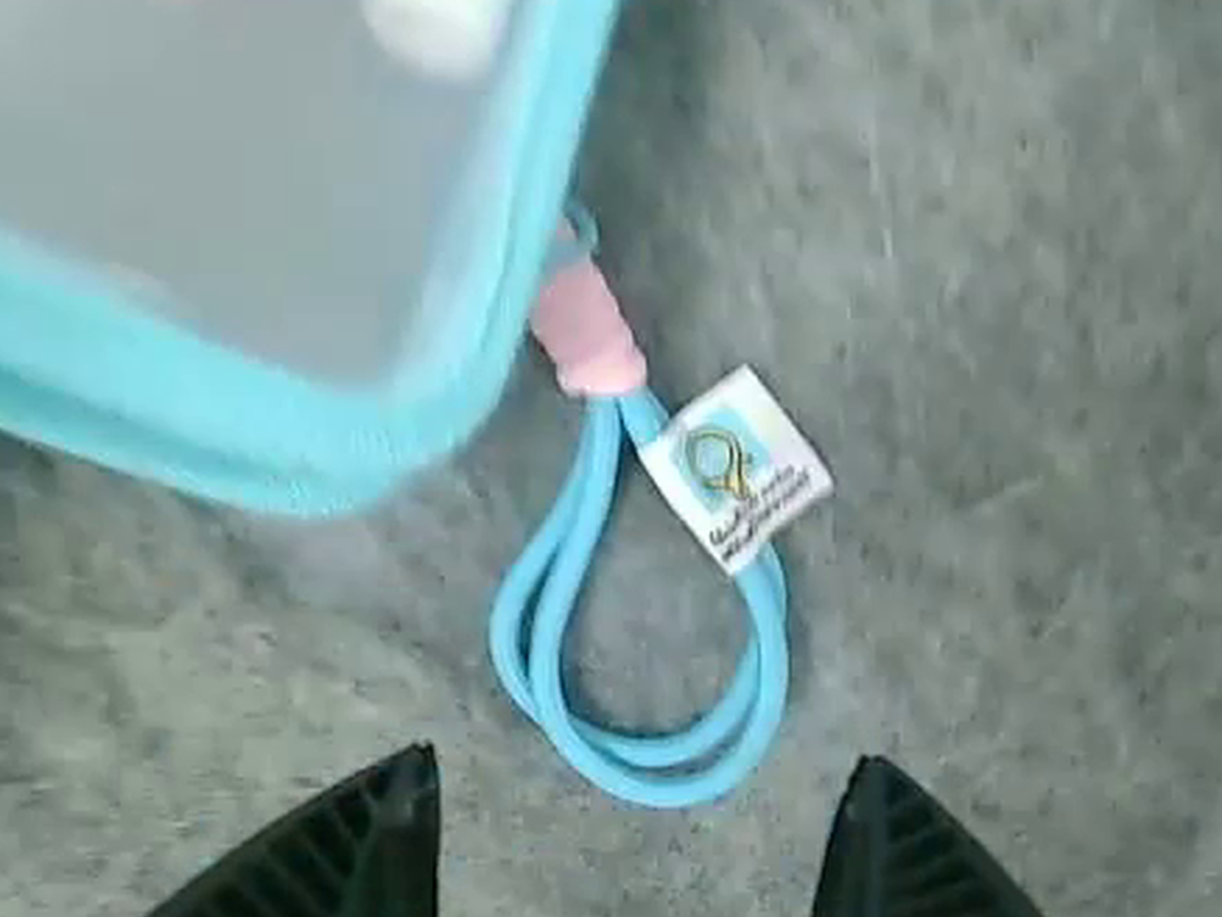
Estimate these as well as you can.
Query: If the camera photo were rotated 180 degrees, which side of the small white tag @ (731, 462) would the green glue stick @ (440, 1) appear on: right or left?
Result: right
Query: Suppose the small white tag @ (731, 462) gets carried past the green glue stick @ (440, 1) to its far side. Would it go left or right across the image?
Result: left
